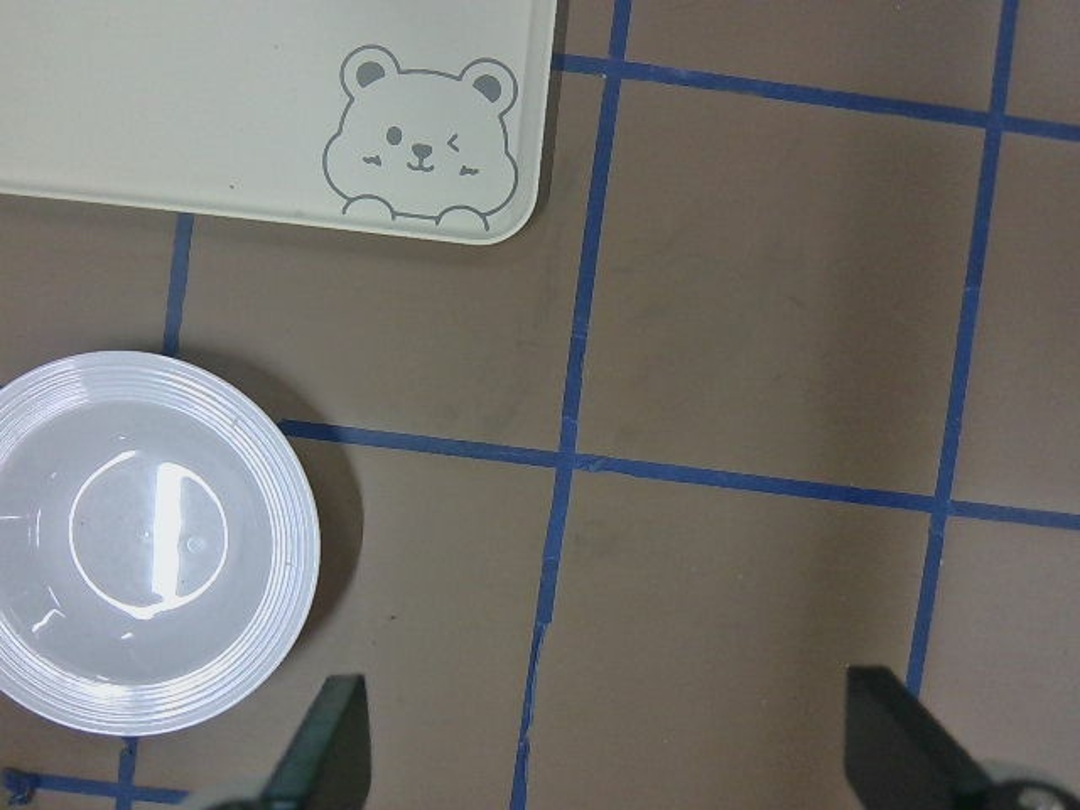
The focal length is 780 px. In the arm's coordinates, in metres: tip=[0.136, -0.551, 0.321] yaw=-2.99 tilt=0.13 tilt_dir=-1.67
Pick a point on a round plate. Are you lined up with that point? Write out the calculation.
Round plate: at (159, 522)
Going straight down, the gripper lands at: (549, 505)
Offset right in the image ≈ -0.237 m
Offset up in the image ≈ -0.004 m
Image right, in the arm's axes = (cos(yaw), sin(yaw)) = (cos(-2.99), sin(-2.99)) = (-0.989, -0.151)
Image up, in the arm's axes = (-sin(yaw), cos(yaw)) = (0.151, -0.989)
Move = offset right × image right + offset up × image up = -0.237 × (-0.989, -0.151) + (-0.004) × (0.151, -0.989) = (0.234, 0.040) m
Target = tip + move = (0.136, -0.551) + (0.234, 0.040) = (0.370, -0.511) m
Distance to move = √(0.234² + 0.040²) = 0.237 m
Lined up (within 0.02 m)? 0.237 ≥ 0.02, so no
